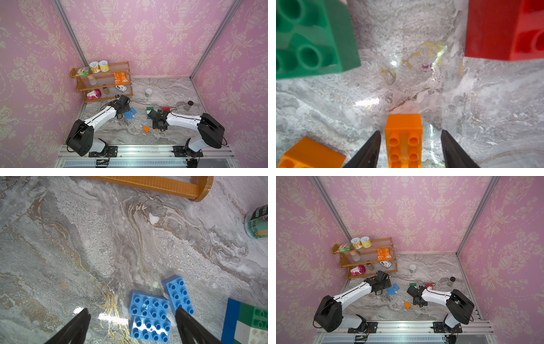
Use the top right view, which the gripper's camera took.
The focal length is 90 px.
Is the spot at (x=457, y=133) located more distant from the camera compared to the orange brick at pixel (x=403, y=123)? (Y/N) Y.
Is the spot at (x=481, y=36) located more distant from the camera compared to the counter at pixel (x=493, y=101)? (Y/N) N.
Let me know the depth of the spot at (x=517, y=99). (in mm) 96 mm.
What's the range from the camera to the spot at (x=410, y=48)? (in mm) 79 mm.
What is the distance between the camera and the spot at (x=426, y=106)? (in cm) 9.4 cm.
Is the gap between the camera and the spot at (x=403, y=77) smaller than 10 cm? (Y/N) Y.
